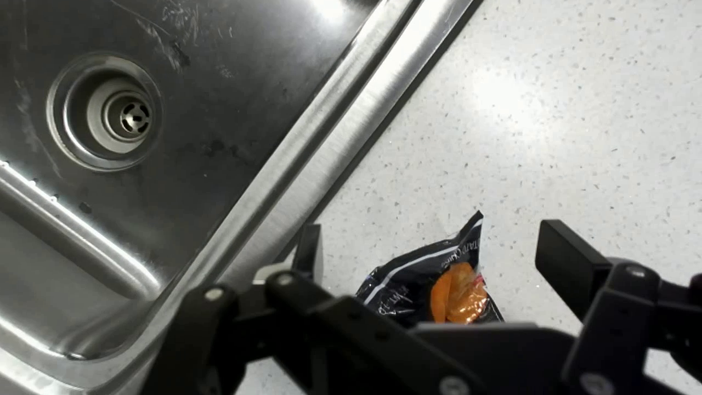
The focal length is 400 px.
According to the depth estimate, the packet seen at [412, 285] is 241mm from the camera.
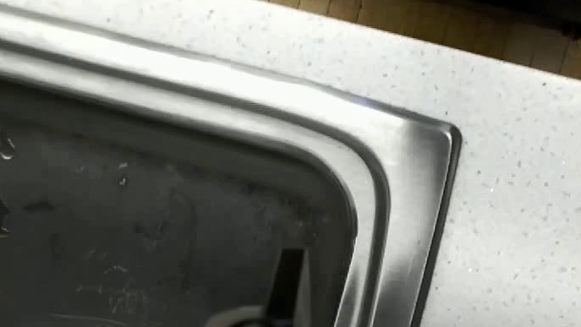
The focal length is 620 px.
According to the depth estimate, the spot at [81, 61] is 390mm from the camera.
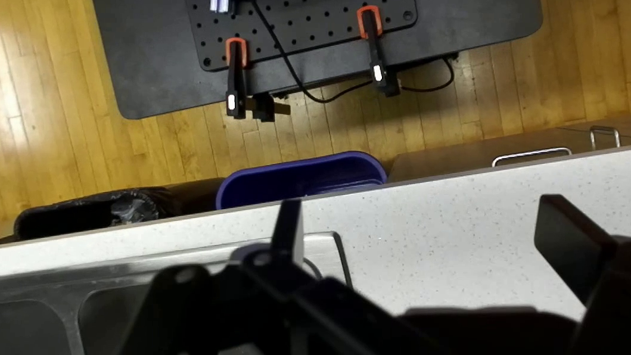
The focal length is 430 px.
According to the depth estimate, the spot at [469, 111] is 1297mm from the camera.
